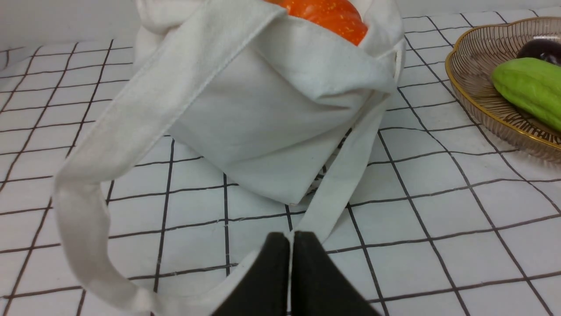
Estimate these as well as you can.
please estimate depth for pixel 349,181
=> It's roughly 28.3 cm from the lens.
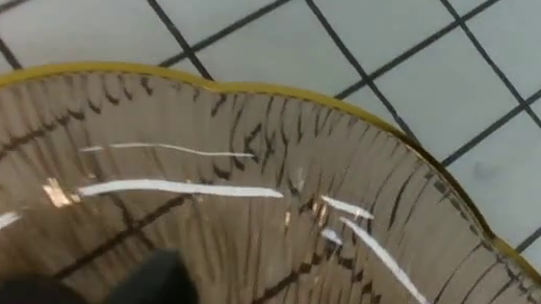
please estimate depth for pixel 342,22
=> It's roughly 34.9 cm from the lens.
